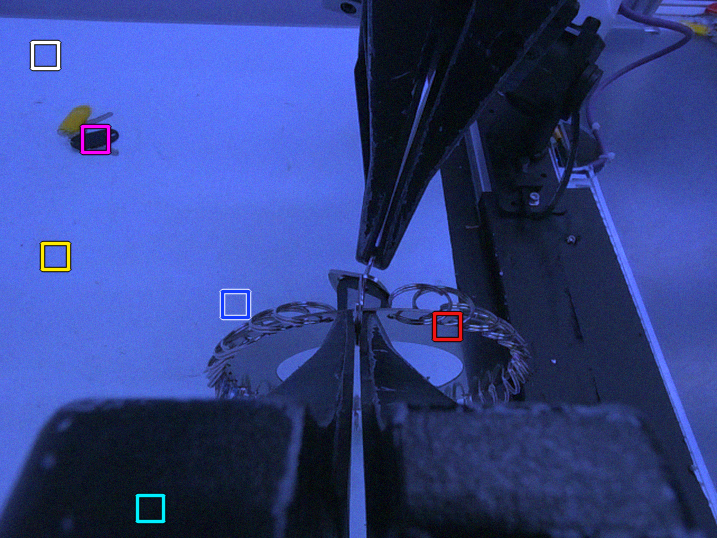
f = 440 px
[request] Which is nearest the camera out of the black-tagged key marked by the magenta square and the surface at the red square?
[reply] the surface at the red square
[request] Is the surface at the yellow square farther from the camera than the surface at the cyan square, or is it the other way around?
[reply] the surface at the yellow square
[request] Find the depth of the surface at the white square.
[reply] ~22.1 in
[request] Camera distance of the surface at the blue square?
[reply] ~15.2 in
